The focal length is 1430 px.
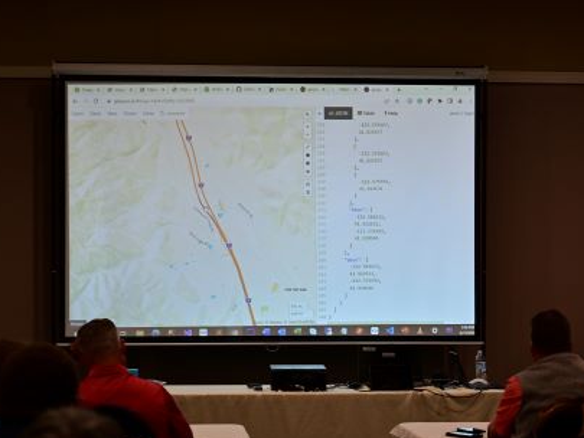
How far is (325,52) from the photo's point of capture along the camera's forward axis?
9502 millimetres

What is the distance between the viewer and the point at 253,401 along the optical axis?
8.24 meters

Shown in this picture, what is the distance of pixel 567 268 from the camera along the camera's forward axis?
959cm

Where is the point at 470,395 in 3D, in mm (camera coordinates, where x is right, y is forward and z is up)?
(1033, 8241, -1021)

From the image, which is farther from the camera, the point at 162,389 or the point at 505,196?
the point at 505,196

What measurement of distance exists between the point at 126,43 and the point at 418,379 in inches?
114

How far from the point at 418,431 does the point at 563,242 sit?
3.25 metres

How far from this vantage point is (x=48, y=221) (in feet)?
30.7

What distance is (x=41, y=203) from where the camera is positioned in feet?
30.7

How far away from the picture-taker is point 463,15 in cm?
961

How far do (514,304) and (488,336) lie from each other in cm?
28

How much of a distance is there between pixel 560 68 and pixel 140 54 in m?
2.80

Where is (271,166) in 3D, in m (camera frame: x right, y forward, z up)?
(-0.13, 9.23, 0.34)

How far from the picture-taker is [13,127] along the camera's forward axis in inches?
369

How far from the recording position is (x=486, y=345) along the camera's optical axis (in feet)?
31.2

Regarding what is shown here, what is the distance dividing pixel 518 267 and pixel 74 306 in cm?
294

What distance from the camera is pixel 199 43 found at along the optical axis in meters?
9.46

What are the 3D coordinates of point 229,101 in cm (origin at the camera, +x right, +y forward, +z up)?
(-40, 926, 75)

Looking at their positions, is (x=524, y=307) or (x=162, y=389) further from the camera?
(x=524, y=307)

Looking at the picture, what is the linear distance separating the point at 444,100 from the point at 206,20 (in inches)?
64.8

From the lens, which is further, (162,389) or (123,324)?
(123,324)
